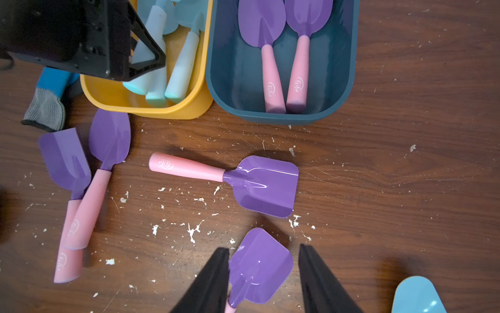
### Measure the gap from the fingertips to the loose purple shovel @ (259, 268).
162 millimeters.

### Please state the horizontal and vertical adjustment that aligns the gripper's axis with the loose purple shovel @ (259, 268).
4 millimeters to the right / 138 millimeters down.

